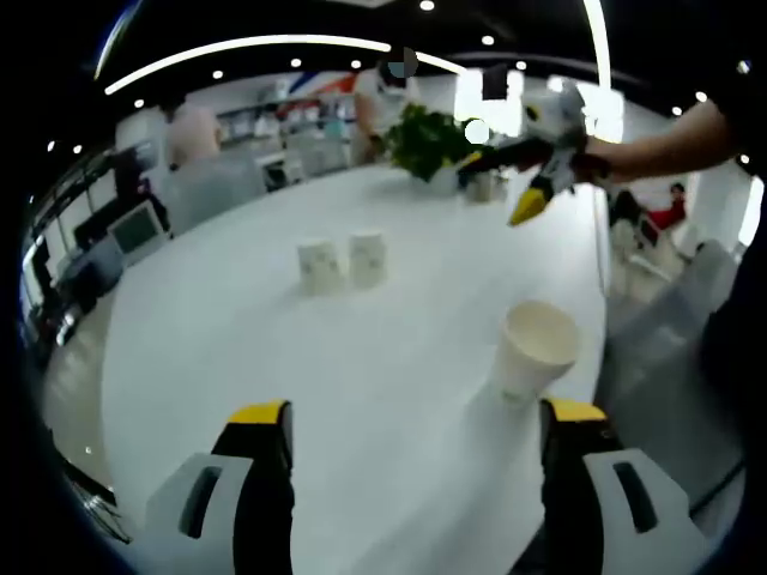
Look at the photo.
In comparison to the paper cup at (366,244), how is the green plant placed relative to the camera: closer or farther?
farther
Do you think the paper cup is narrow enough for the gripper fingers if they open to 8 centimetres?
Yes
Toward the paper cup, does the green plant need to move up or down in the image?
down
